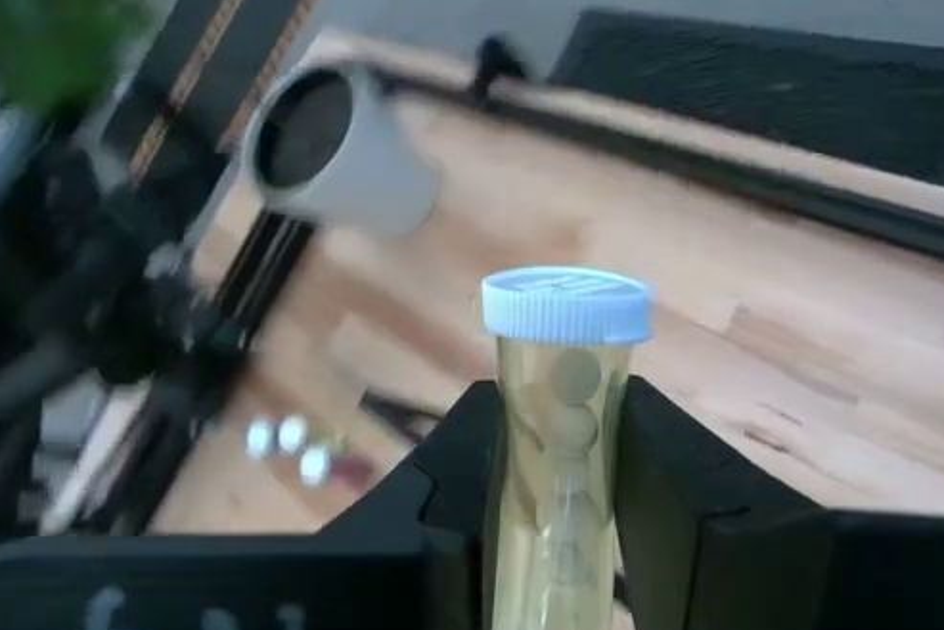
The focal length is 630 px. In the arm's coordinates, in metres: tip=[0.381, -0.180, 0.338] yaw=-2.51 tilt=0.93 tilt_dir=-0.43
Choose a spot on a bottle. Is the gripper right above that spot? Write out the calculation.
Bottle: pixel (565, 441)
Where the gripper would land: (539, 406)
Offset right in the picture: about 0.011 m
Offset up in the picture: about -0.009 m
Picture right, in the arm's axes = (cos(yaw), sin(yaw)) = (cos(-2.51), sin(-2.51)) = (-0.807, -0.590)
Picture up, in the arm's axes = (-sin(yaw), cos(yaw)) = (0.590, -0.807)
Move = offset right * picture right + offset up * picture up = 0.011 * (-0.807, -0.590) + (-0.009) * (0.590, -0.807) = (-0.014, 0.001) m
New position = tip + move = (0.381, -0.180) + (-0.014, 0.001) = (0.367, -0.179) m
Length of the move = sqrt((-0.014)^2 + 0.001^2) = 0.014 m
Lined up (within 0.02 m)? 0.014 < 0.02, so yes
